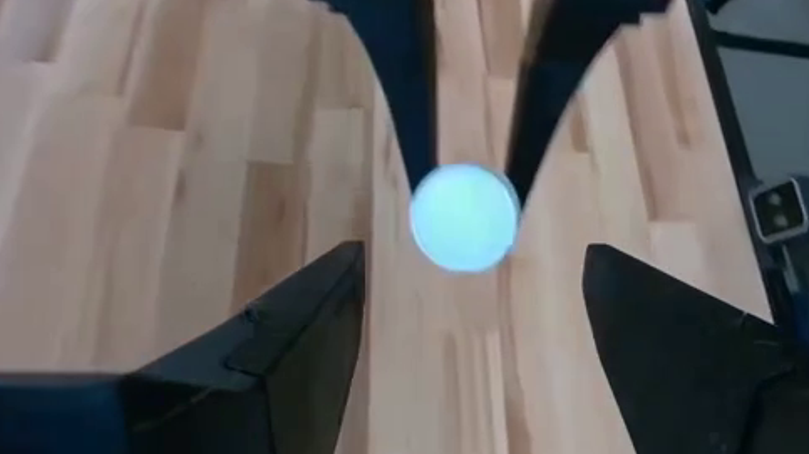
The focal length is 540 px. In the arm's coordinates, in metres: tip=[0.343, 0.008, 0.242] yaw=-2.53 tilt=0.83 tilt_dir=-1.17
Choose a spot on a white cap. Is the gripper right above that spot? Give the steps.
White cap: pixel (466, 218)
Spot straight below the gripper: (364, 386)
Gap right in the image ≈ 0.000 m
Gap up in the image ≈ 0.015 m
Image right, in the arm's axes = (cos(yaw), sin(yaw)) = (cos(-2.53), sin(-2.53)) = (-0.819, -0.574)
Image up, in the arm's axes = (-sin(yaw), cos(yaw)) = (0.574, -0.819)
Move = gap right × image right + gap up × image up = 0.000 × (-0.819, -0.574) + 0.015 × (0.574, -0.819) = (0.009, -0.012) m
Target = tip + move = (0.343, 0.008) + (0.009, -0.012) = (0.352, -0.004) m
Distance to move = √(0.009² + (-0.012)²) = 0.015 m
Lined up (within 0.02 m)? 0.015 < 0.02, so yes
